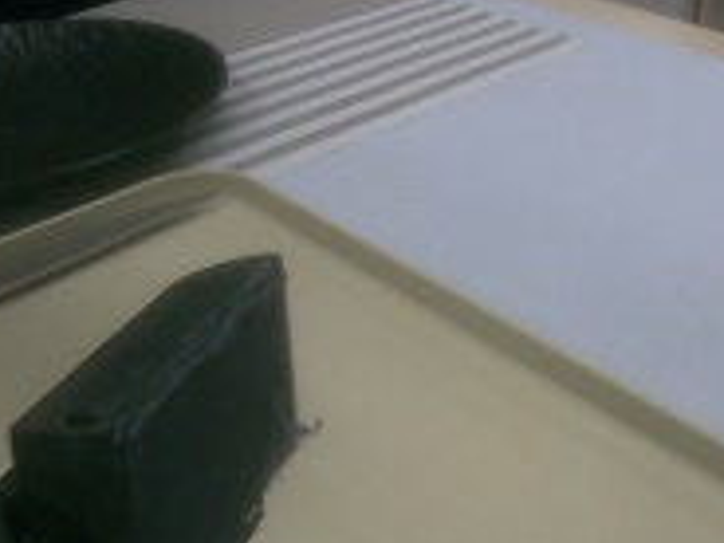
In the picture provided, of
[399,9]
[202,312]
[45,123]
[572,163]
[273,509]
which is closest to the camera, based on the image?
[202,312]

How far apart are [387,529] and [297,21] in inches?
16.05

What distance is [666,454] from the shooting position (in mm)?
258

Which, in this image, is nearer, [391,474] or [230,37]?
[391,474]

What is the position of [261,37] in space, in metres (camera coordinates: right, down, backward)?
(-0.060, -0.147, -0.554)

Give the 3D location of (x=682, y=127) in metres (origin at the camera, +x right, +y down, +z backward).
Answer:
(0.171, -0.077, -0.433)

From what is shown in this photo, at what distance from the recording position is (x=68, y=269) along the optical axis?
36.6cm

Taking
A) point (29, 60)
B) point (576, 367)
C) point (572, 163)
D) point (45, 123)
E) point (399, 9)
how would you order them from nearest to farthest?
point (576, 367) < point (572, 163) < point (45, 123) < point (29, 60) < point (399, 9)

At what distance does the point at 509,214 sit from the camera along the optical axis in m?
0.38

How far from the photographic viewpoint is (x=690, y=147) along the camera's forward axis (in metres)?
0.41

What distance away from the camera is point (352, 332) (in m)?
0.32

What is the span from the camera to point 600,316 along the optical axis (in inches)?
12.50

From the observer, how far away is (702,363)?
11.48 inches

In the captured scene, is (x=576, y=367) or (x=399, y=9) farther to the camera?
(x=399, y=9)

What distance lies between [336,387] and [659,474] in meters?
0.11

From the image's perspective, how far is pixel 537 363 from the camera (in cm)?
29.3

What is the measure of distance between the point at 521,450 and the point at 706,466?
0.189 feet

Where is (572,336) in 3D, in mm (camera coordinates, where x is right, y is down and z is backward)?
(78, 24, -310)

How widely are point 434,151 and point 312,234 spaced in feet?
0.30

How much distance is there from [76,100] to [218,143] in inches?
3.75

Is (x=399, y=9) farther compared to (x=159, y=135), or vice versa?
(x=399, y=9)

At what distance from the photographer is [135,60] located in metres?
0.51

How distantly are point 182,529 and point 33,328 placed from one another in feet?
0.93
